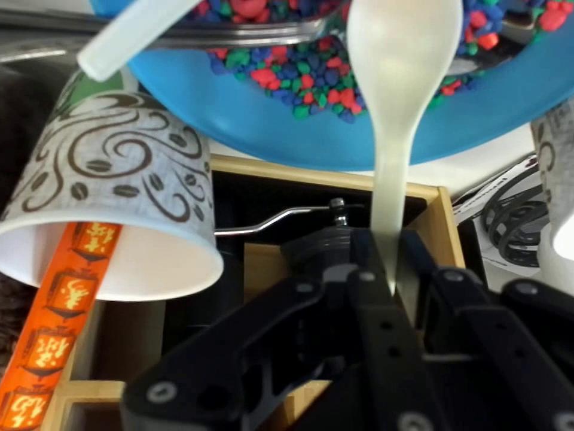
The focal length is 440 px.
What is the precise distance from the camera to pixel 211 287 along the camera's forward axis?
28.7 centimetres

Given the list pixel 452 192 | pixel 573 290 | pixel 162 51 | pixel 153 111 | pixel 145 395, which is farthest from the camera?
pixel 452 192

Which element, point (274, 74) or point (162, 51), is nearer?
point (162, 51)

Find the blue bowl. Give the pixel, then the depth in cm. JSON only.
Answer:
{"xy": [283, 134], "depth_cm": 20.1}

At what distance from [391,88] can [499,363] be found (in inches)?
3.63

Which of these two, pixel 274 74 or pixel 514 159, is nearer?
pixel 274 74

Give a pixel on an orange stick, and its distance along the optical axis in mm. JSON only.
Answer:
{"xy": [63, 299], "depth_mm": 200}

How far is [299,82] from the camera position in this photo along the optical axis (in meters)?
0.197

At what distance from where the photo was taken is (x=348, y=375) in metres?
0.090

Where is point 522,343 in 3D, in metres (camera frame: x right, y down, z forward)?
(0.049, 0.027, 0.089)

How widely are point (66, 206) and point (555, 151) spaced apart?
0.597 ft

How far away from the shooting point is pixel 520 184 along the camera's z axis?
33.8cm

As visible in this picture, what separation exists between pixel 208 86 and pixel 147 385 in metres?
0.127

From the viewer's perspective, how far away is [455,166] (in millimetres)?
324

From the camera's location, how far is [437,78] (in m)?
0.139

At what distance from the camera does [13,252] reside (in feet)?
0.589

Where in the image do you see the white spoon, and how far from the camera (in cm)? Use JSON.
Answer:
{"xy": [402, 65], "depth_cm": 13.9}

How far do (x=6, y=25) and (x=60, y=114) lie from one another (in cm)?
5.2

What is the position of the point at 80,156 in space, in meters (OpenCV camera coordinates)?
(-0.074, -0.021, 0.162)

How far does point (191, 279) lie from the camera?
20.9cm
